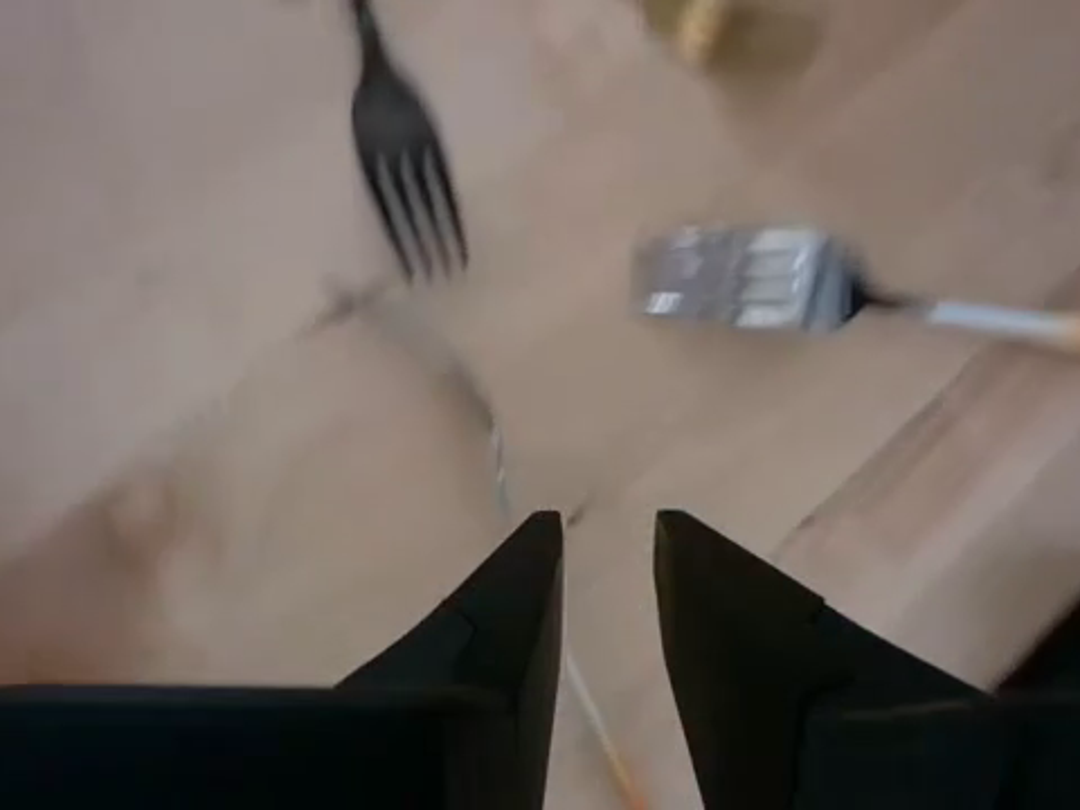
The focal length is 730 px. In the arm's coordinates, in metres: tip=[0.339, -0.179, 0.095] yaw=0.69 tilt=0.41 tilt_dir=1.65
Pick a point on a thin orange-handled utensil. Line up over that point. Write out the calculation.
Thin orange-handled utensil: pixel (496, 460)
Going straight down, the gripper lands at: (486, 473)
Error right in the picture ~ 0.003 m
Error up in the picture ~ 0.004 m
Picture right, in the arm's axes = (cos(yaw), sin(yaw)) = (cos(0.69), sin(0.69)) = (0.771, 0.637)
Picture up, in the arm's axes = (-sin(yaw), cos(yaw)) = (-0.637, 0.771)
Move = error right * picture right + error up * picture up = 0.003 * (0.771, 0.637) + 0.004 * (-0.637, 0.771) = (0.000, 0.005) m
Goal = tip + move = (0.339, -0.179) + (0.000, 0.005) = (0.339, -0.174) m
Distance to move = sqrt(0.000**2 + 0.005**2) = 0.005 m
Lined up to begin with (within 0.02 m)? 0.005 < 0.02, so yes
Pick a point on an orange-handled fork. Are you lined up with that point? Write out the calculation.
Orange-handled fork: pixel (757, 275)
Going straight down, the gripper lands at: (486, 473)
Error right in the picture ~ 0.074 m
Error up in the picture ~ 0.057 m
Picture right, in the arm's axes = (cos(yaw), sin(yaw)) = (cos(0.69), sin(0.69)) = (0.771, 0.637)
Picture up, in the arm's axes = (-sin(yaw), cos(yaw)) = (-0.637, 0.771)
Move = error right * picture right + error up * picture up = 0.074 * (0.771, 0.637) + 0.057 * (-0.637, 0.771) = (0.021, 0.091) m
Goal = tip + move = (0.339, -0.179) + (0.021, 0.091) = (0.360, -0.088) m
Distance to move = sqrt(0.021**2 + 0.091**2) = 0.093 m
Lined up (within 0.02 m)? 0.093 >= 0.02, so no
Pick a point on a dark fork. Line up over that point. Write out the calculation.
Dark fork: pixel (401, 156)
Going straight down, the gripper lands at: (486, 473)
Error right in the picture ~ -0.024 m
Error up in the picture ~ 0.091 m
Picture right, in the arm's axes = (cos(yaw), sin(yaw)) = (cos(0.69), sin(0.69)) = (0.771, 0.637)
Picture up, in the arm's axes = (-sin(yaw), cos(yaw)) = (-0.637, 0.771)
Move = error right * picture right + error up * picture up = -0.024 * (0.771, 0.637) + 0.091 * (-0.637, 0.771) = (-0.076, 0.055) m
Goal = tip + move = (0.339, -0.179) + (-0.076, 0.055) = (0.263, -0.124) m
Distance to move = sqrt((-0.076)**2 + 0.055**2) = 0.094 m
Lined up to begin with (within 0.02 m)? 0.094 >= 0.02, so no
